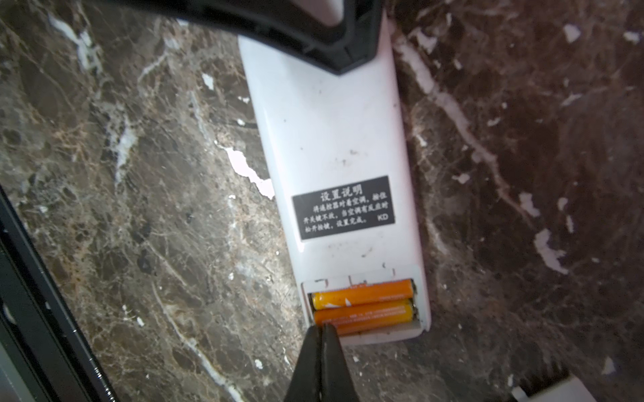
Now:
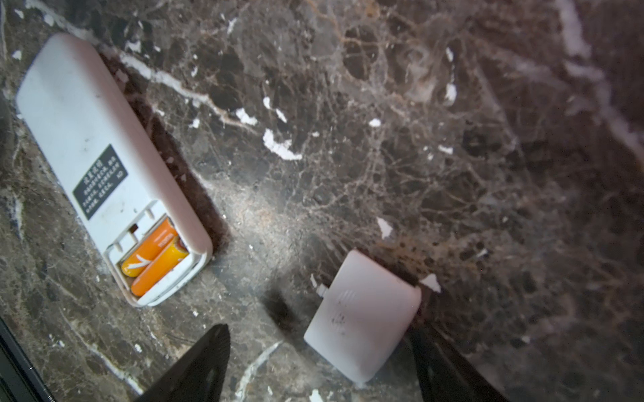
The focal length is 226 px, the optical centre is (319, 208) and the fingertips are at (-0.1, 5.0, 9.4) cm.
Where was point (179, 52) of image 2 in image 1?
[486, 87]
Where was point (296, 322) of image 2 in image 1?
out of view
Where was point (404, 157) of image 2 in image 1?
out of view
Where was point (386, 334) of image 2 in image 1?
out of view
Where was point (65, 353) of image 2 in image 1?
[142, 333]
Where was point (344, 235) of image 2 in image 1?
[567, 356]
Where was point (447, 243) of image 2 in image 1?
out of view
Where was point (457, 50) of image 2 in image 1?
out of view
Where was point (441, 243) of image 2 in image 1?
out of view
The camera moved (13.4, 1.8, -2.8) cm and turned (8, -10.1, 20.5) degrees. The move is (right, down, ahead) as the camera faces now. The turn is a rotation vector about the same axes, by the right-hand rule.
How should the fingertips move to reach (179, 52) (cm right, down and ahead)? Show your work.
In image 1: (486, 87)
Lens distortion: small
With the camera's turn undone = (486, 87) rotated by (-8, 10.1, -20.5) degrees = (484, 53)
Shift in x = 484 - 179 = 305 px
Pixels from centre = 484 - 319 = 165 px
Depth = (focal length * move right - pixels from centre * move ahead) / shift = (226 * 13.4 - 165 * (-2.8)) / 305 = (3028.4 - (-462)) / 305 = 3490.4 / 305 = 11.4 cm
Right of the camera ≈ -7.1 cm
Down from the camera ≈ -7.4 cm
Offset = (right, down, depth) - fingertips = (-7.1, -7.4, 11.4) - (-0.1, 5.0, 9.4) = (-7.0, -12.4, 2.0) cm
Between the fingers? no
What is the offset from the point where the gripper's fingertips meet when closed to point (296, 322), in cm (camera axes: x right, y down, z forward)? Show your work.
In image 1: out of view, so can't triangulate
Estimated depth ≈ 11.1 cm
Right of the camera ≈ -1.1 cm
Down from the camera ≈ 5.2 cm
Offset = (right, down, depth) - fingertips = (-1.1, 5.2, 11.1) - (-0.1, 5.0, 9.4) = (-1.0, 0.2, 1.7) cm
Between the fingers? maybe
